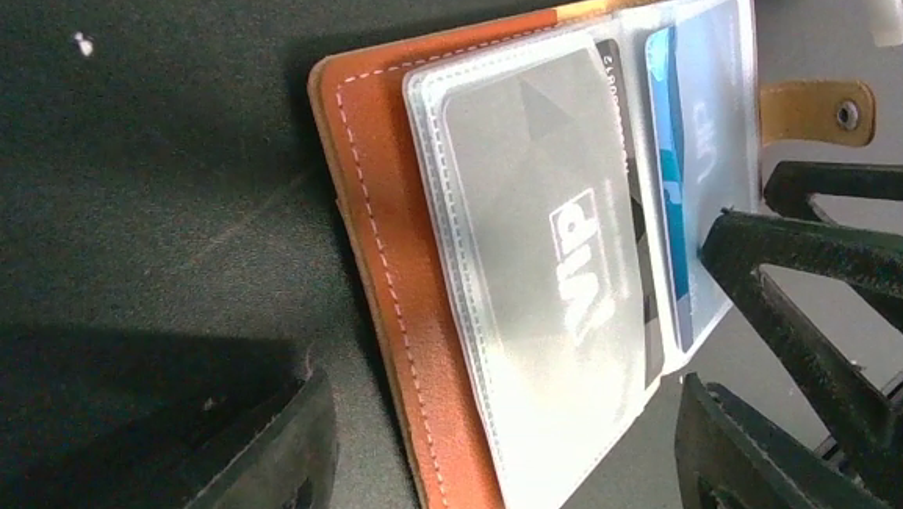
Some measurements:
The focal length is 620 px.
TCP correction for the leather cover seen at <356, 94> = 23 mm left / 45 mm up.
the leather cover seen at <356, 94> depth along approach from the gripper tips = 20 mm.
